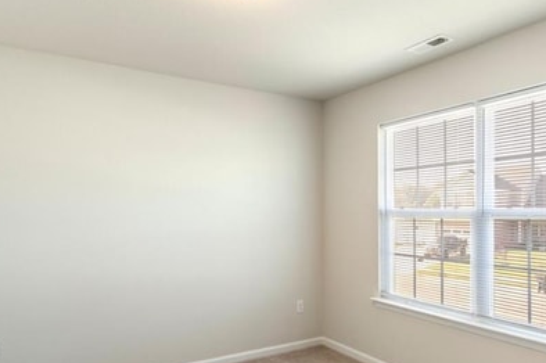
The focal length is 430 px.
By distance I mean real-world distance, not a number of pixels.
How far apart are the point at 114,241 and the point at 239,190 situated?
1149 mm

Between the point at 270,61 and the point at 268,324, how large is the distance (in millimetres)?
2352

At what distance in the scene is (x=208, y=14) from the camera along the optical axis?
8.27 ft

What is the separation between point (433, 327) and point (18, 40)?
3493 mm

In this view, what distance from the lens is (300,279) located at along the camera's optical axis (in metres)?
4.17

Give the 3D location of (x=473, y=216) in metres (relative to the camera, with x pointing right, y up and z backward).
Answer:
(1.40, -0.25, -2.90)

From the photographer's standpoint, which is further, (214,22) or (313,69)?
(313,69)

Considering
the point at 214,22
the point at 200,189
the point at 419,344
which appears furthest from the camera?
the point at 200,189

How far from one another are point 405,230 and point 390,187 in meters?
0.40

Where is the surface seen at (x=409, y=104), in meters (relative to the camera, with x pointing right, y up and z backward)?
(1.09, 0.60, -3.38)

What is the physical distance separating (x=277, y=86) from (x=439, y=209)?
178 cm

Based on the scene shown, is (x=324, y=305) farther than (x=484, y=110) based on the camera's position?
Yes

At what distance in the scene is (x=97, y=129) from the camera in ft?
10.9

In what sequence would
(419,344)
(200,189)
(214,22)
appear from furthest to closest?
(200,189), (419,344), (214,22)

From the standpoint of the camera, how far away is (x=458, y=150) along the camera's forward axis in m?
3.04

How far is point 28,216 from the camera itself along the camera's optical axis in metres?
3.05

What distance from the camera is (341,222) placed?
4.08 metres

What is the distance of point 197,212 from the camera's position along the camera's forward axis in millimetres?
3690

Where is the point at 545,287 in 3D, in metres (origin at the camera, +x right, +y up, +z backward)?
(1.63, -0.63, -2.44)

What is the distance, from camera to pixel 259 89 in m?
4.00

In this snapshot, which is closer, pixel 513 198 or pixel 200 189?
pixel 513 198

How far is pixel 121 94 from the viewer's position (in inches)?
134

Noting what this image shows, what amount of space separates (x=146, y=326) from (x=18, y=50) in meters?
2.20
